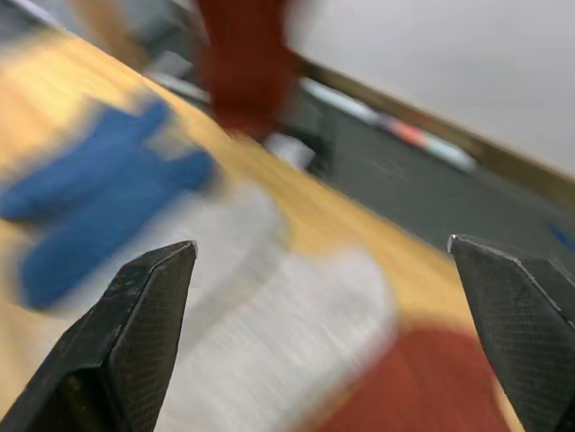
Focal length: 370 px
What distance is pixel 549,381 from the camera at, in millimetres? 65mm
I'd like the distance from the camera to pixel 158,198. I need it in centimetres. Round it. 29cm
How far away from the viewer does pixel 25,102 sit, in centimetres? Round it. 40cm
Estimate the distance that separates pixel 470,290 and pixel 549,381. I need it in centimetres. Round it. 3cm
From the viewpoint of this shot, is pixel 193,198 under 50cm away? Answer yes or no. yes
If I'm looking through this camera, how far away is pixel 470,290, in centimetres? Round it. 10cm
